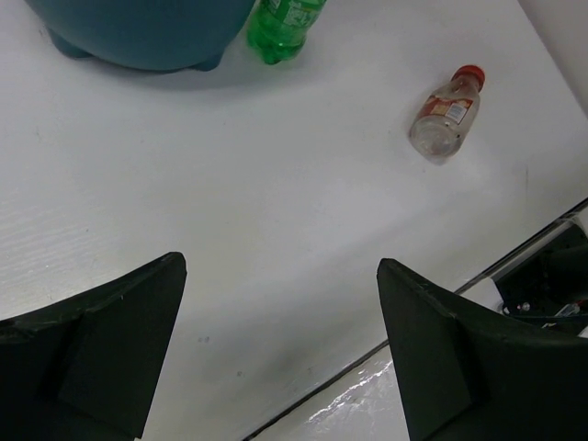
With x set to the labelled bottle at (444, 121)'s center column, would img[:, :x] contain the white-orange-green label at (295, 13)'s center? yes
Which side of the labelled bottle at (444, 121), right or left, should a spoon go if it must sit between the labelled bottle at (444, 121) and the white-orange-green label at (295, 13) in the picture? left
